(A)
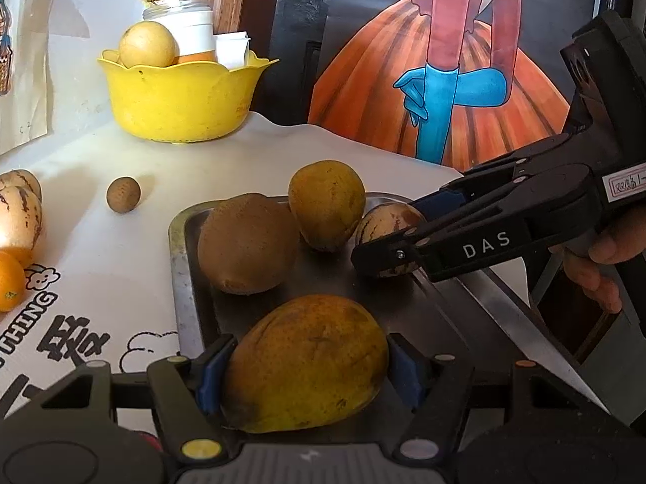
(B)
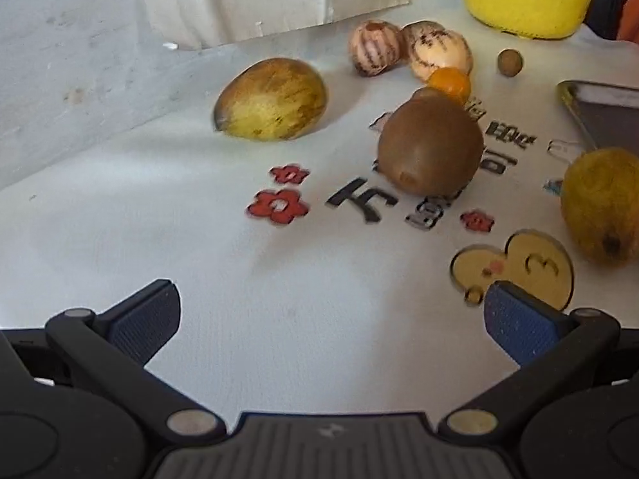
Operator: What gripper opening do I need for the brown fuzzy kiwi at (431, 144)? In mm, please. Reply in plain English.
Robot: The estimated width of the brown fuzzy kiwi at (431, 144) is 59 mm.
